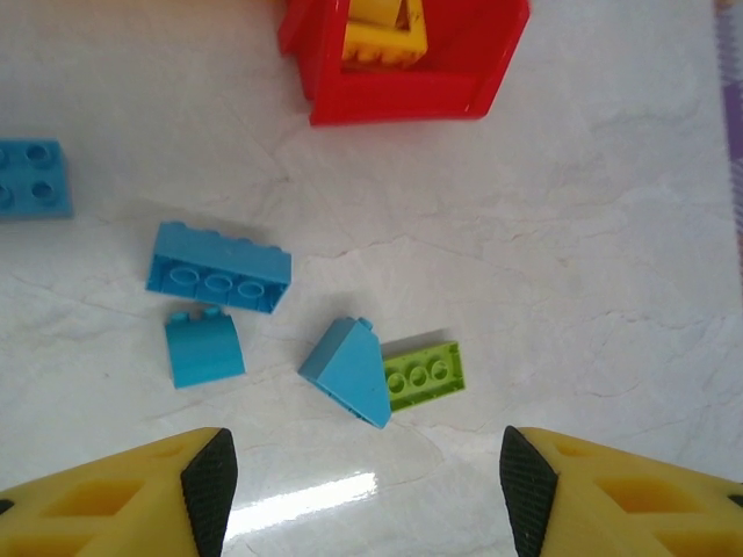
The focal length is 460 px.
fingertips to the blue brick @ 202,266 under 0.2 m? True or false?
True
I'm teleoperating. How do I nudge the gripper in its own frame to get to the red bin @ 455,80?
Right 0.052 m, up 0.061 m and forward 0.217 m
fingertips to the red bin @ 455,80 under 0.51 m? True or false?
True
